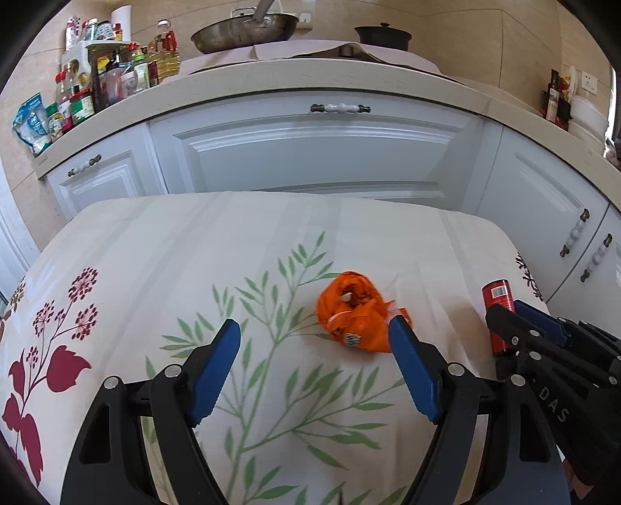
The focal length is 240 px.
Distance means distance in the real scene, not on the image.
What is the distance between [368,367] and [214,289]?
0.129m

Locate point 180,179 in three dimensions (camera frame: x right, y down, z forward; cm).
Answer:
(-29.4, -17.9, 44.3)

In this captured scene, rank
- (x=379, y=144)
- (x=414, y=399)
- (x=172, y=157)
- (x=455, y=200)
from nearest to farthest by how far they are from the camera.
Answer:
(x=414, y=399) < (x=172, y=157) < (x=379, y=144) < (x=455, y=200)

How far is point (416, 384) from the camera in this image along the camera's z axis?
0.077 m

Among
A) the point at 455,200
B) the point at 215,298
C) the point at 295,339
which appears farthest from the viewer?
the point at 455,200

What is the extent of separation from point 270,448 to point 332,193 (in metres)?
0.514

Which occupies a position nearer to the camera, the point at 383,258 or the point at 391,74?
the point at 383,258

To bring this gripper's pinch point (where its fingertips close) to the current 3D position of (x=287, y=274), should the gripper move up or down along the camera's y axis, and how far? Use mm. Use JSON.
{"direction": "up", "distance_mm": 24}

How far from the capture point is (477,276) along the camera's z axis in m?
0.186

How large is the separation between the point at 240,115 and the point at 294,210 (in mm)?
275

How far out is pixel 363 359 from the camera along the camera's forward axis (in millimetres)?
138

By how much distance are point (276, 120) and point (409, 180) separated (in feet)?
1.163

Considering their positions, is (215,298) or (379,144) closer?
(215,298)

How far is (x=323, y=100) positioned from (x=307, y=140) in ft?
0.298

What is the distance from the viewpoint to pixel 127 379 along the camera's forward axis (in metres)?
0.114

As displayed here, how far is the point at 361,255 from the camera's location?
20.6 centimetres

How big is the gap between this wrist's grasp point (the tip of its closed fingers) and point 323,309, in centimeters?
1.2

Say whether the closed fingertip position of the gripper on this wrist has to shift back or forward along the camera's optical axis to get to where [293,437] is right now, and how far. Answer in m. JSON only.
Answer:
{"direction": "back", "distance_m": 0.027}

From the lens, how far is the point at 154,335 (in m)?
0.144

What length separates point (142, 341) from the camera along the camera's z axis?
139 mm

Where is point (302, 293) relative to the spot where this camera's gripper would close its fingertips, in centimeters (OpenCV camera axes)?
(-0.8, -1.0, 4.6)

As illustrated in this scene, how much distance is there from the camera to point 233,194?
28.9 cm

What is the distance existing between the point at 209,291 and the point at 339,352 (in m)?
0.111

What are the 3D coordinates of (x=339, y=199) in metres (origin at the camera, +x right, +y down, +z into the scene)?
(0.030, -0.073, 0.275)

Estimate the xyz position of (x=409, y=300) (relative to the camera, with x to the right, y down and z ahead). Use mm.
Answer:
(73, 31, 170)

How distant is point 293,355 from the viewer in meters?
0.141

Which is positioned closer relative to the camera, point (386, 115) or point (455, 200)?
point (386, 115)
